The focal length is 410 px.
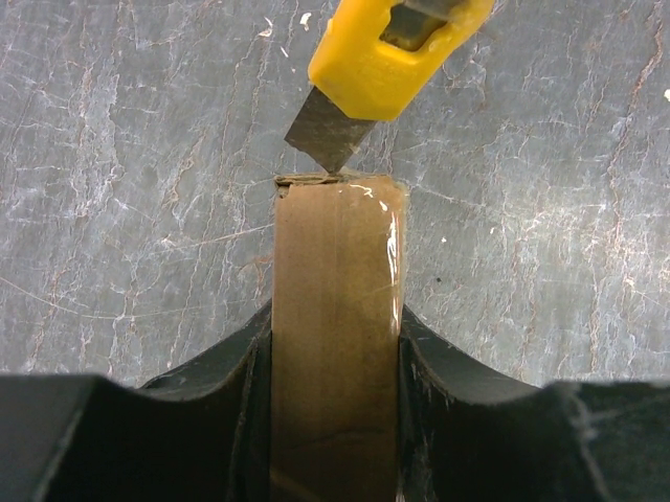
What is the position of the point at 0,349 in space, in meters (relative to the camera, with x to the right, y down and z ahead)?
(-0.235, 0.067, 0.280)

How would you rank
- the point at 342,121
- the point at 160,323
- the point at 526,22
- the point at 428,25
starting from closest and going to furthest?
the point at 428,25
the point at 342,121
the point at 526,22
the point at 160,323

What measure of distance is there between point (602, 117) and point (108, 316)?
0.314 metres

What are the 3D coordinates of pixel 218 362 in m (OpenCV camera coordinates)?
(-0.026, 0.023, 0.086)

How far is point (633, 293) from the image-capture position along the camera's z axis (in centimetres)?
20.9

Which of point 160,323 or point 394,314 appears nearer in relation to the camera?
point 394,314

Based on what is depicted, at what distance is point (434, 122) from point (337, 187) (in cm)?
15.0

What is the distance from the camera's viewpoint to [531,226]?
0.219 m

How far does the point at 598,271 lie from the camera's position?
0.213 m

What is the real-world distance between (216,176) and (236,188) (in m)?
0.016

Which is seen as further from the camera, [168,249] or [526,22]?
[168,249]

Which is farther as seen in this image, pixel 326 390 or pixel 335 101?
pixel 326 390

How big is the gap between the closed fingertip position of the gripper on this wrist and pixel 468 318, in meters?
0.105

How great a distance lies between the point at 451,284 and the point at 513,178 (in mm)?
67

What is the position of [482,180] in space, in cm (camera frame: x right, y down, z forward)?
(7.7, -3.9, 22.4)

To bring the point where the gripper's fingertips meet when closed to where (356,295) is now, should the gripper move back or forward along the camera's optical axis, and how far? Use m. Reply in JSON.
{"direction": "back", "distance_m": 0.049}

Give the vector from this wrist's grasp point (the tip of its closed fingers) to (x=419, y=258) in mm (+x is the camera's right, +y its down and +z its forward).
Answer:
(46, -16, 80)

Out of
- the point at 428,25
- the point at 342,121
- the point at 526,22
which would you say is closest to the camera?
the point at 428,25

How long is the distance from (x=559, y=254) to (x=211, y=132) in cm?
21.4

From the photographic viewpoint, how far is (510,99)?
222 millimetres

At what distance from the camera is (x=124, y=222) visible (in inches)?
10.40

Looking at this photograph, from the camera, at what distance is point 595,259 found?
213mm

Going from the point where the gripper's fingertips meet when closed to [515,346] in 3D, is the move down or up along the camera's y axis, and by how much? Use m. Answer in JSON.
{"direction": "down", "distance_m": 0.031}

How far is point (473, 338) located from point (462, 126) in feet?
0.385

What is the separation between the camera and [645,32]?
0.211 metres

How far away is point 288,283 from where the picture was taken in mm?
103

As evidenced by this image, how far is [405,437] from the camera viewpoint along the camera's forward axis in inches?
3.89
